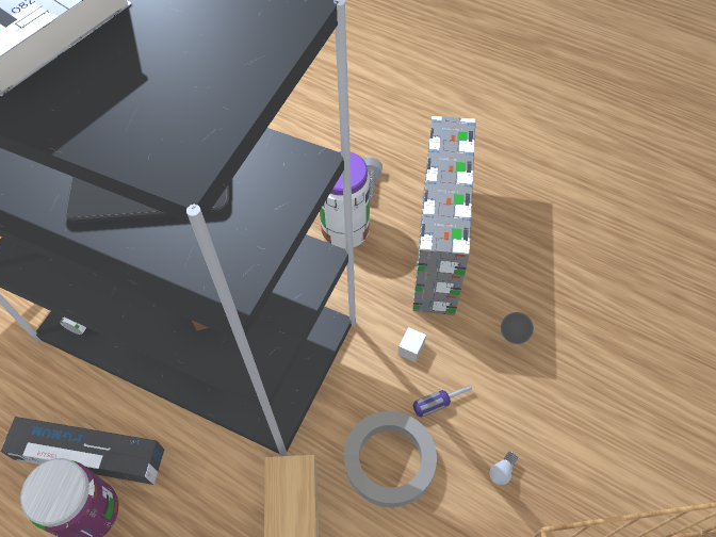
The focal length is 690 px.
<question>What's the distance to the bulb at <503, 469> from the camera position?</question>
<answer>32.6 inches</answer>
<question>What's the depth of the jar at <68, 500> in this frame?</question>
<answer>28.6 inches</answer>
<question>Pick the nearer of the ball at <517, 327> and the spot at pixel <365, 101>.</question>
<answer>the ball at <517, 327></answer>
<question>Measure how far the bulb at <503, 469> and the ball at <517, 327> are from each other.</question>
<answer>7.2 inches</answer>
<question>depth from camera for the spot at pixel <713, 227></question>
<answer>40.6 inches</answer>
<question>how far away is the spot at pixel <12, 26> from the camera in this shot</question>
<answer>18.0 inches</answer>
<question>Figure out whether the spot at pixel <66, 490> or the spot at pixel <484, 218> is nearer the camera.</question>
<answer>the spot at pixel <66, 490></answer>
